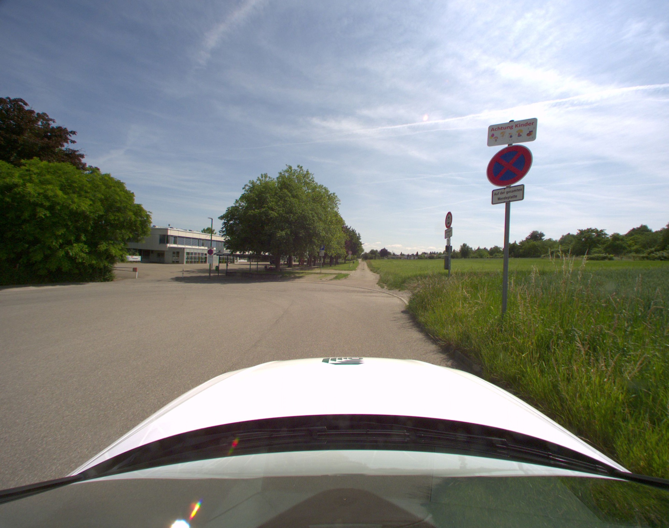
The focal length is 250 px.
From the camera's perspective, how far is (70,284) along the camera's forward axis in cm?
1930

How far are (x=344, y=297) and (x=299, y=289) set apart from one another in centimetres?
490

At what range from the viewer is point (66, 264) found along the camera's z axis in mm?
18470

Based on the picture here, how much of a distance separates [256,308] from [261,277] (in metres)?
17.9

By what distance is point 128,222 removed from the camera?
71.9 feet

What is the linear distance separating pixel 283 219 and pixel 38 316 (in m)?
18.1

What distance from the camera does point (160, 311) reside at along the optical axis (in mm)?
8713

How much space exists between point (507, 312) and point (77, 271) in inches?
1096

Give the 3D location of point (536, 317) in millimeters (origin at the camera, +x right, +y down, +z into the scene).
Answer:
(2591, 715, 3278)

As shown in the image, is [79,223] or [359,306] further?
[79,223]

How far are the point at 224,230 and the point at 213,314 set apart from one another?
2109 cm

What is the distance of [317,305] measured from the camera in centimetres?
942

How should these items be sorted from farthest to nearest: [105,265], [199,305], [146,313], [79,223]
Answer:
[105,265], [79,223], [199,305], [146,313]

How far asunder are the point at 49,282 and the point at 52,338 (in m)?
20.4

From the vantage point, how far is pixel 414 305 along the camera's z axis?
7.07 metres

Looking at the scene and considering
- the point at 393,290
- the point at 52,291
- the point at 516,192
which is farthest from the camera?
the point at 52,291

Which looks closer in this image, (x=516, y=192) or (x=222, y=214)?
(x=516, y=192)

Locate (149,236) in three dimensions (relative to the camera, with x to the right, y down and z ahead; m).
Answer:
(-17.81, -2.46, 23.47)

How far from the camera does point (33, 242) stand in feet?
58.5

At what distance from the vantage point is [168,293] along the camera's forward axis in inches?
557

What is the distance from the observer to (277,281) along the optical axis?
22.6 m

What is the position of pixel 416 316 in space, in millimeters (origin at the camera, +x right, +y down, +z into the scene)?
(2020, 1395, 6517)

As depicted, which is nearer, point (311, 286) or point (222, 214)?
point (311, 286)
